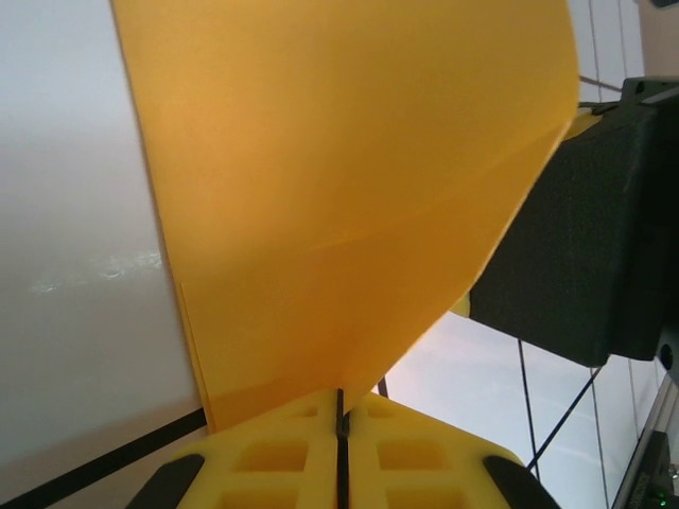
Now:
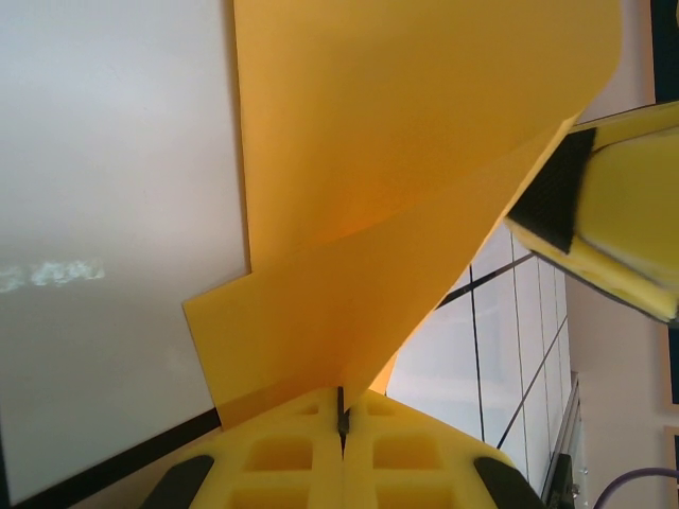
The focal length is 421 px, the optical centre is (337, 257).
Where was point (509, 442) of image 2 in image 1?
[572, 425]
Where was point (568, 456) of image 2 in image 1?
[664, 434]
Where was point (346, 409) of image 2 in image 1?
on the gripper
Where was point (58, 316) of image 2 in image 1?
out of view
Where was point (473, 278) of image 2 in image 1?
hidden
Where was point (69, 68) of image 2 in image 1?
out of view
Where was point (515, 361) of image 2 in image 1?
hidden
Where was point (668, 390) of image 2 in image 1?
out of view
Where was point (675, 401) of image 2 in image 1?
out of view
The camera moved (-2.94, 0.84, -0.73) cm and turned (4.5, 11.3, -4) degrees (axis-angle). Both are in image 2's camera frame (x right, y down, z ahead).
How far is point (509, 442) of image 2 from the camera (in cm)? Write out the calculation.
Match in image 1: (572, 425)
Lens distortion: small
Corrected for the turn = (572, 425) rotated by (-4.5, -11.3, 4) degrees = (466, 462)
Shift in x = 466 - 509 = -43 px
Pixels from centre = 466 - 337 = 129 px
Depth = (focal length * move right - pixels from centre * move ahead) / shift = (421 * (-2.94) - 129 * (-0.73)) / (-43) = (-1237.74 - (-94.17)) / (-43) = -1143.57 / (-43) = 26.6 cm
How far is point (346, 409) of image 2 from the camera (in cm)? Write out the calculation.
Match in image 1: it moves with the camera, so can't triangulate
Depth ≈ 7.9 cm
